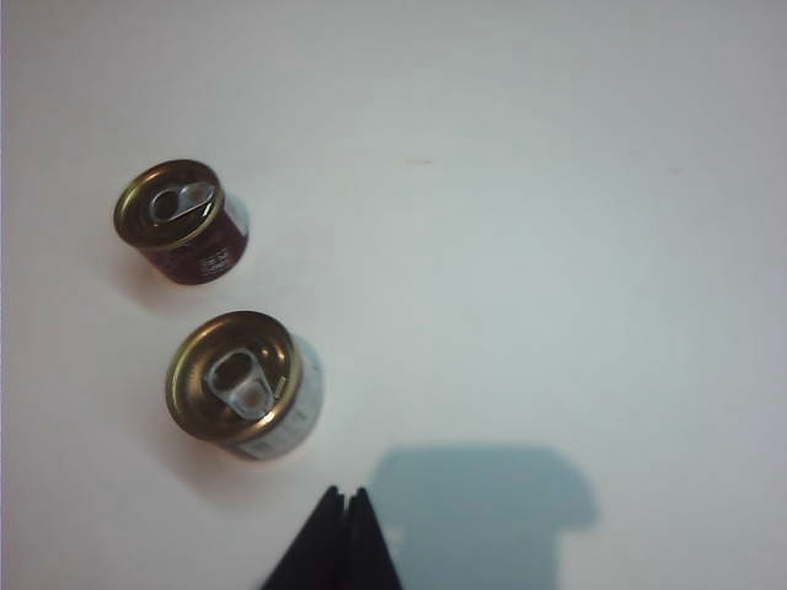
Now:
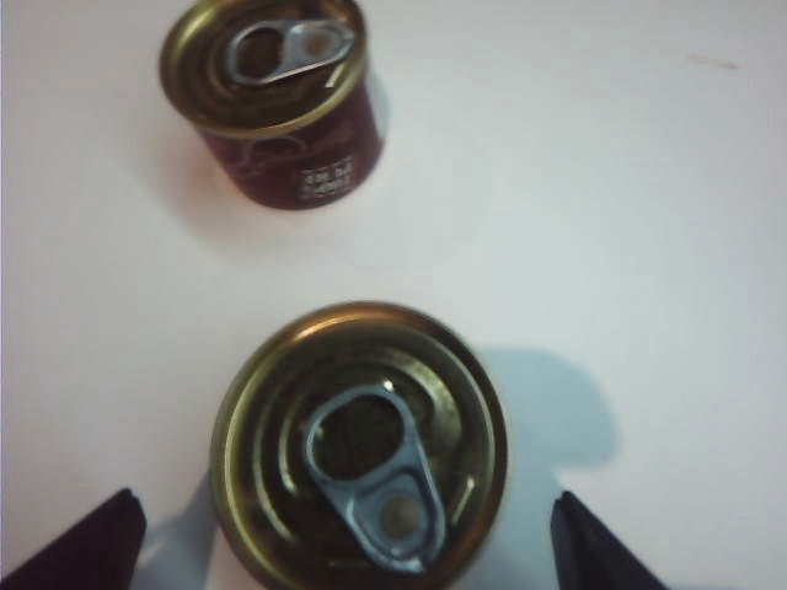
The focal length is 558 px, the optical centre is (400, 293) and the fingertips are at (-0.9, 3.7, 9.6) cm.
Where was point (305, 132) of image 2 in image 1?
[195, 240]
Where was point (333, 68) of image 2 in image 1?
[206, 205]
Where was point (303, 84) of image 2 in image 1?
[191, 216]
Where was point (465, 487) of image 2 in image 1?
[281, 380]
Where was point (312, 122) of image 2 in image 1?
[198, 234]
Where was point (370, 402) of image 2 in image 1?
[237, 356]
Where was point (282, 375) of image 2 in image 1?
[195, 353]
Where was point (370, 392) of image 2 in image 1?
[237, 352]
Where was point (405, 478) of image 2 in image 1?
[255, 383]
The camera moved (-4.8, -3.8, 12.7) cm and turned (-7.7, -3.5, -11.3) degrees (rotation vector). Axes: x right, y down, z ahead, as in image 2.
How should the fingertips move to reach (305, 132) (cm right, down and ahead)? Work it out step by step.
In image 1: (195, 240)
Lens distortion: small
With the camera's turn undone = (195, 240) rotated by (7.7, 3.5, 11.3) degrees = (250, 129)
Parallax in x = 250 - 305 = -55 px
Pixels from centre = 250 - 400 = -150 px
Depth = (focal length * move right - pixels from centre * move ahead) / parallax = (558 * (-4.8) - (-150) * 12.7) / (-55) = (-2678.4 - (-1905)) / (-55) = -773.4 / (-55) = 14.1 cm
Right of the camera = (x - centre x) * depth / focal length = (305 - 400) * 14.1 / 558 = -2.4 cm
Down from the camera = (y - centre y) * depth / focal length = (132 - 293) * 14.1 / 558 = -4.1 cm
From the fingertips = (right, down, depth) - fingertips = (-2.4, -4.1, 14.1) - (-0.9, 3.7, 9.6) = (-1.5, -7.8, 4.5) cm
Would closing now pinch that exact spot? no
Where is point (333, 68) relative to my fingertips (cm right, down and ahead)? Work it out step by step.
In image 1: (206, 205)
Lens distortion: small
With the camera's turn undone = (206, 205) rotated by (7.7, 3.5, 11.3) degrees = (266, 95)
Parallax in x = 266 - 333 = -67 px
Pixels from centre = 266 - 400 = -134 px
Depth = (focal length * move right - pixels from centre * move ahead) / parallax = (558 * (-4.8) - (-134) * 12.7) / (-67) = (-2678.4 - (-1701.8)) / (-67) = -976.6 / (-67) = 14.6 cm
Right of the camera = (x - centre x) * depth / focal length = (333 - 400) * 14.6 / 558 = -1.8 cm
Down from the camera = (y - centre y) * depth / focal length = (68 - 293) * 14.6 / 558 = -5.9 cm
From the fingertips = (right, down, depth) - fingertips = (-1.8, -5.9, 14.6) - (-0.9, 3.7, 9.6) = (-0.9, -9.6, 5.0) cm
Would closing now pinch that exact spot? no
